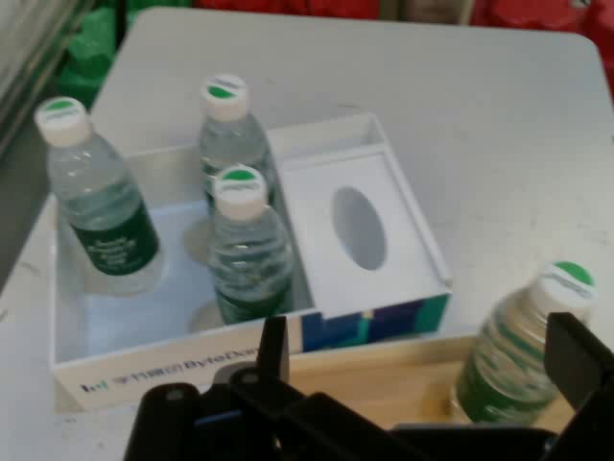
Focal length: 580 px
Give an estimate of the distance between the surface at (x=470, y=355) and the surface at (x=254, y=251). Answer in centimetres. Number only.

16.6

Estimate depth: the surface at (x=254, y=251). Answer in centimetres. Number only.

37.8

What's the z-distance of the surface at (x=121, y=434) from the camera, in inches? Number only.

17.6

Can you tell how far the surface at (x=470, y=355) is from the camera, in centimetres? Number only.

40.3

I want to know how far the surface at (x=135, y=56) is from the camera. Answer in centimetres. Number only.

73.2

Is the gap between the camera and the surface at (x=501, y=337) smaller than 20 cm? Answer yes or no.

No

